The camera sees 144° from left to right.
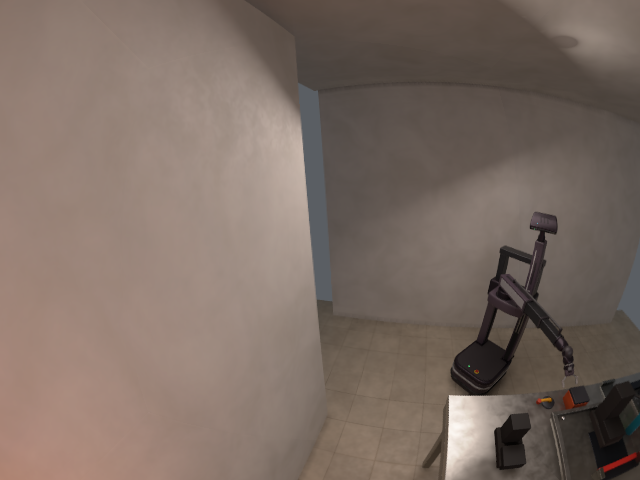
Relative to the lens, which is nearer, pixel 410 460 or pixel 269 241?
pixel 269 241

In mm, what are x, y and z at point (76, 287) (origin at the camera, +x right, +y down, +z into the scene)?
(-434, 85, 300)

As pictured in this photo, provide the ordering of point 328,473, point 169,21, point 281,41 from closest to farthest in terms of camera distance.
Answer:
1. point 169,21
2. point 281,41
3. point 328,473

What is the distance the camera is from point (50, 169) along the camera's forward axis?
23.8cm

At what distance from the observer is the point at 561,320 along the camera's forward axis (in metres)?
2.169

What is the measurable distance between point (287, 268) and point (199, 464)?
865mm

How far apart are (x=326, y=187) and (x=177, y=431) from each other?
8.434 feet

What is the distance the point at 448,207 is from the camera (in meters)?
2.367

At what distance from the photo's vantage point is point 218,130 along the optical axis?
0.639 m

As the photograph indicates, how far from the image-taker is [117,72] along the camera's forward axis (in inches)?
12.40

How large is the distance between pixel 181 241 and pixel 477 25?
63.49 inches

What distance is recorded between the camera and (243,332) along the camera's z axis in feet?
2.638

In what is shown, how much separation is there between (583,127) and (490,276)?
2.072 metres

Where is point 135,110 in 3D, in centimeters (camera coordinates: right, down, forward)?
(-38.5, -27.0, 38.4)

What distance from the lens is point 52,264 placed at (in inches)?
10.04

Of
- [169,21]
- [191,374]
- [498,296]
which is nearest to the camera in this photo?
[169,21]

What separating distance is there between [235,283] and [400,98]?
7.651ft

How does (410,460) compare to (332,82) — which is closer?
(410,460)

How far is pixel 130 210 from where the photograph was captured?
41.5 cm

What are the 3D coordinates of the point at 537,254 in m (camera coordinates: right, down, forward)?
(1.564, 0.104, 1.359)

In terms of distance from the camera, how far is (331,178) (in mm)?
2701

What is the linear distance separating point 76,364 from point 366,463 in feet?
6.523

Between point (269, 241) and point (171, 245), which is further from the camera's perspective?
point (269, 241)
